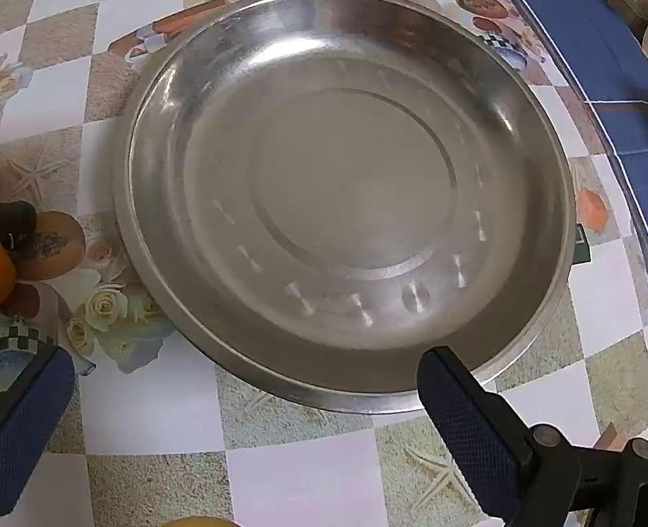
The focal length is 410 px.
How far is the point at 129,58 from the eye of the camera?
0.213 m

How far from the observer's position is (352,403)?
14.3 centimetres

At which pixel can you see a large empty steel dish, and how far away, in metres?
[345,188], 0.204 metres

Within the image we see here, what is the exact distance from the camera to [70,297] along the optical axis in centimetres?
16.8

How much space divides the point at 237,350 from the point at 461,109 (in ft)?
0.622

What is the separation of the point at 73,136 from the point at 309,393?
0.190 metres

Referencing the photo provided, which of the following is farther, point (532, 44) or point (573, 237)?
point (532, 44)

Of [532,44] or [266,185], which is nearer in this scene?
[266,185]

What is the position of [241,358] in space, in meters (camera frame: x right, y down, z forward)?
(-0.029, 0.035, 0.143)

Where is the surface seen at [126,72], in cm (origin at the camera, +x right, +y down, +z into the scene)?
(-11.9, -11.9, 21.0)

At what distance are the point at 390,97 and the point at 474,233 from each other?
0.301 feet

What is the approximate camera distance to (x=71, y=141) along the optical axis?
0.632 ft

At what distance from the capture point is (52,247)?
174 millimetres

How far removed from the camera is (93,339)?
165 millimetres

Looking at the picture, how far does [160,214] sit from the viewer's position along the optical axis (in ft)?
0.558

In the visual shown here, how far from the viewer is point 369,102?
222 mm

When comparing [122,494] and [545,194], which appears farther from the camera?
[545,194]

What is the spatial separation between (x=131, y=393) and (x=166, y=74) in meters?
0.157
